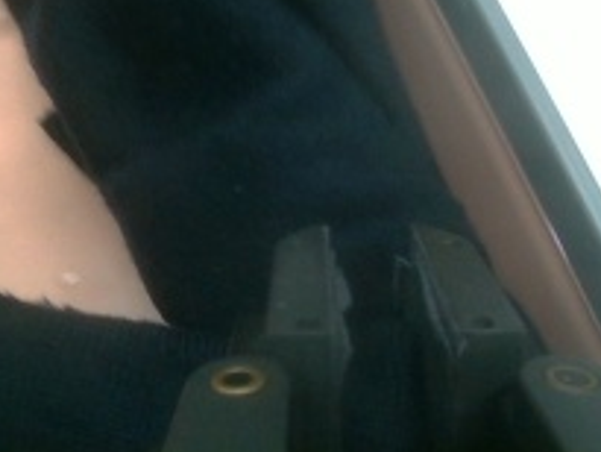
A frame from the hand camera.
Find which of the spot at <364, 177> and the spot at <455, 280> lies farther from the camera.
the spot at <364, 177>
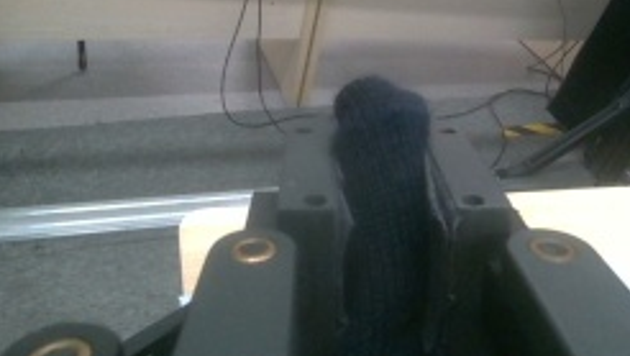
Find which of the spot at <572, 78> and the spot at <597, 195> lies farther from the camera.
the spot at <572, 78>
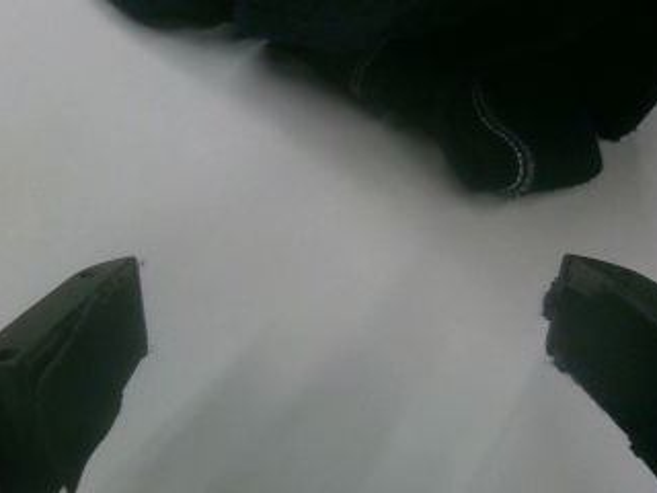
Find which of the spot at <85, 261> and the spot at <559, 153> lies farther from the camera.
the spot at <559, 153>
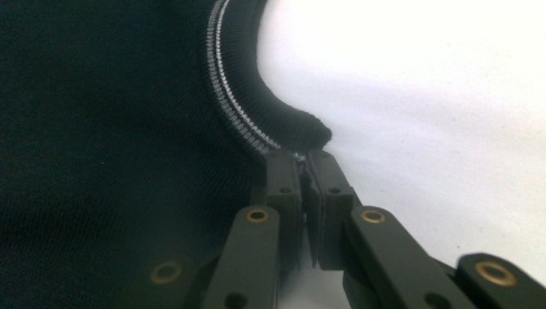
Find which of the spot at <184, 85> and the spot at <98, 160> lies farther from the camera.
the spot at <184, 85>
